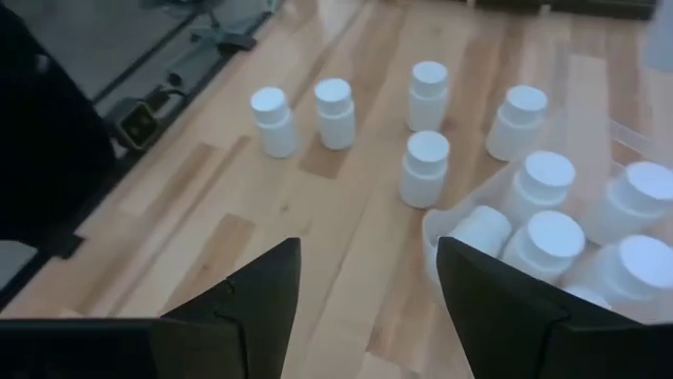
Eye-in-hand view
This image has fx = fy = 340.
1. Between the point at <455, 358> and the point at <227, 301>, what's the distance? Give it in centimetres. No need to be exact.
I get 25cm.
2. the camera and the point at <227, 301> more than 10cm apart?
No
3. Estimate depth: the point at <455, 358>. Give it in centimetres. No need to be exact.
26cm, roughly.
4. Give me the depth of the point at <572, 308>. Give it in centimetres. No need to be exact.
The depth is 6cm.
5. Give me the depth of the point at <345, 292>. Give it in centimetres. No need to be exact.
Approximately 29cm.
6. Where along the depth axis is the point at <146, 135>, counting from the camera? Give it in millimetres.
That's 401mm.
